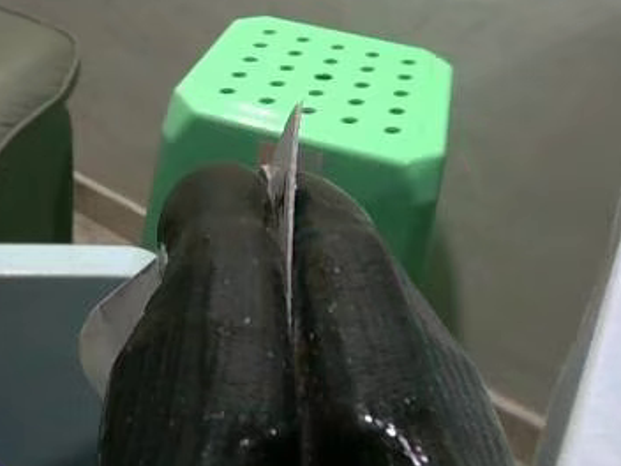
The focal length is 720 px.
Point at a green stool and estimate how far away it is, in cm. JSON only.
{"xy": [373, 94], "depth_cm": 69.6}
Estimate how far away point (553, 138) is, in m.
0.833
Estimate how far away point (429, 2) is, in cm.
84.9
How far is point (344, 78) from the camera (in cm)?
72.1
